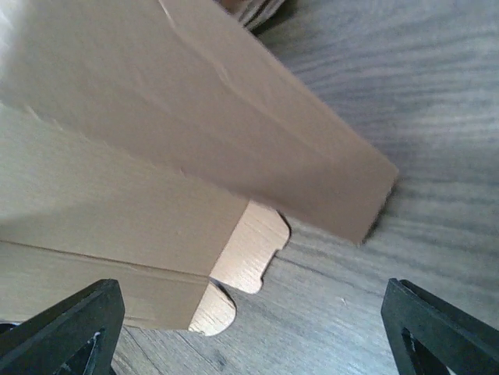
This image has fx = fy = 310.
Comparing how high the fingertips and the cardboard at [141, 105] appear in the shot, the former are lower.
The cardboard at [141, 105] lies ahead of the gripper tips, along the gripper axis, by 0.014 m.
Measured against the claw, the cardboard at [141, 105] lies left.
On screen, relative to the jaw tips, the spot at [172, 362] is lower.
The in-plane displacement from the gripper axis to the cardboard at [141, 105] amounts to 0.031 m to the left and 0.056 m up.
